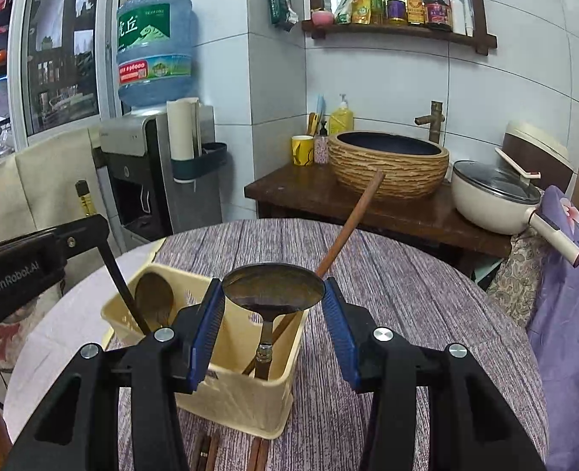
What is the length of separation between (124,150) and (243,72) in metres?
0.43

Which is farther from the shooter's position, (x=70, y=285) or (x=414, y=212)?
(x=70, y=285)

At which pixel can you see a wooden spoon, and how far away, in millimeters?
(154,299), 204 millimeters

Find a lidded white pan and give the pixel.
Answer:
[495,198]

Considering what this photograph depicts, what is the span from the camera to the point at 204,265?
17.60 inches

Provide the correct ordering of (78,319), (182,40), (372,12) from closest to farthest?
(78,319)
(182,40)
(372,12)

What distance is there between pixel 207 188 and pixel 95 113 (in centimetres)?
54.5

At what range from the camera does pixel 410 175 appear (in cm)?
59.3

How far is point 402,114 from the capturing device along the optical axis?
2.844ft

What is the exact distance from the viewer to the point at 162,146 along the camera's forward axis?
646mm

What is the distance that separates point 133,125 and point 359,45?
33.76 inches

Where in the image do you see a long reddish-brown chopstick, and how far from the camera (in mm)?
(352, 226), 160 mm

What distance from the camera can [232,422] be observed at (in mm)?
207

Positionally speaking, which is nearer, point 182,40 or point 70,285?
point 182,40

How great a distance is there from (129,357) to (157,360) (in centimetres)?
1.4

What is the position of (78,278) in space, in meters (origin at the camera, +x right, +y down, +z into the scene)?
(-0.792, 0.180, 0.751)

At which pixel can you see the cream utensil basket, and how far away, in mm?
(239, 395), 146 mm

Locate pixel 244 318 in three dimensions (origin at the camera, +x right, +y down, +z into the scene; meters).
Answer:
(-0.035, 0.067, 0.202)

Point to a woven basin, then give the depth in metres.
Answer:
(388, 164), 0.591 metres

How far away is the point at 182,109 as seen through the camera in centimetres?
58.0

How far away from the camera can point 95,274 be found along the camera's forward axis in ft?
1.31

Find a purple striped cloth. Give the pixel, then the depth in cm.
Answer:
(401, 284), 40.8 cm

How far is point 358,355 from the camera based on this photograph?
0.245 ft
